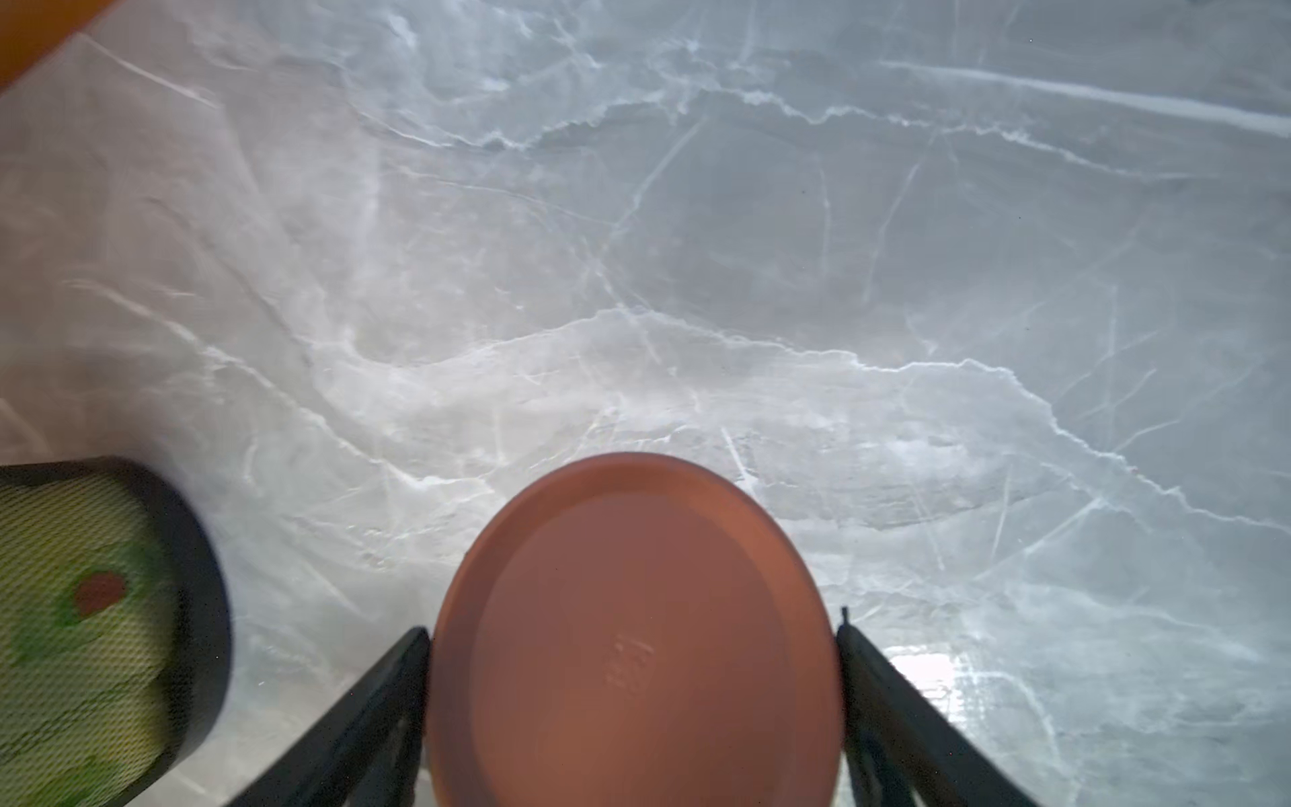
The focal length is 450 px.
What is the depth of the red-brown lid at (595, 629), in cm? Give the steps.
Actual size ≈ 7.5 cm
Edges: (436, 629), (830, 629)
Size in the image = 830 − 436 = 394 px
Depth = focal length × actual size ÷ size in the image = 450 × 7.5 ÷ 394 = 8.6 cm
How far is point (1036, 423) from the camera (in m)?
0.159
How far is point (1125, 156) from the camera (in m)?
0.149
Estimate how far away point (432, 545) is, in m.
0.227
